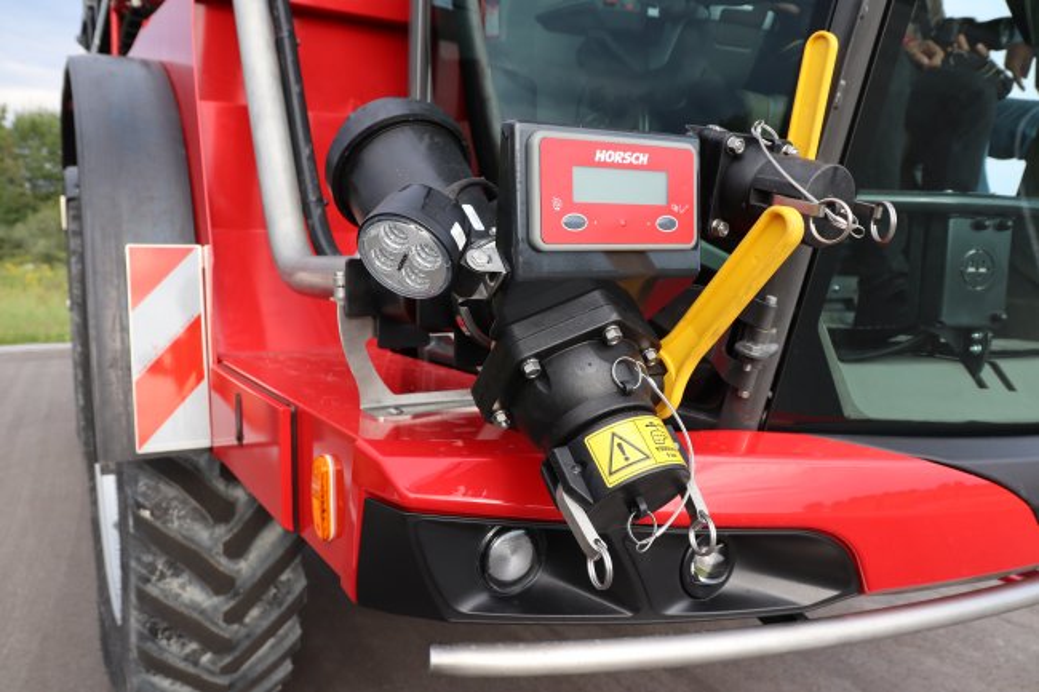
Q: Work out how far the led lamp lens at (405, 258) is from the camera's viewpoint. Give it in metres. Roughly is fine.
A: 1.37
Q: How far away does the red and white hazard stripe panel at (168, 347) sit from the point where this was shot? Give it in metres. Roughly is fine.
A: 1.81
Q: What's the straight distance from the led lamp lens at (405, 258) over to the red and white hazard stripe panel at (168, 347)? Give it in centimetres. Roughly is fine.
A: 58
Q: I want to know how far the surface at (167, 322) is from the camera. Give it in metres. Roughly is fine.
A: 1.81
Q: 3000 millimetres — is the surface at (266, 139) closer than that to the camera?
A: Yes.
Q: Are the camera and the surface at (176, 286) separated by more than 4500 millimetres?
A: No.
